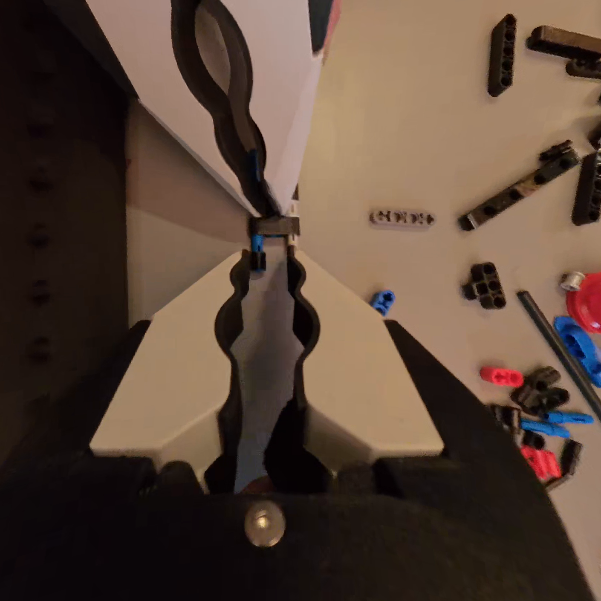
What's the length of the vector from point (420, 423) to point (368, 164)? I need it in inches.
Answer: about 5.3 in
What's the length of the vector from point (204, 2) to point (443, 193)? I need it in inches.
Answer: about 5.7 in
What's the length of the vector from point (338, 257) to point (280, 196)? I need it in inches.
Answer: about 1.7 in
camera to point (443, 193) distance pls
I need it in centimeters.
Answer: about 17.7 cm
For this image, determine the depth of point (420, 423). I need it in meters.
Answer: about 0.071 m
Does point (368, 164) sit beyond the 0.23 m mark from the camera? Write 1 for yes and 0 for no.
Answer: 0
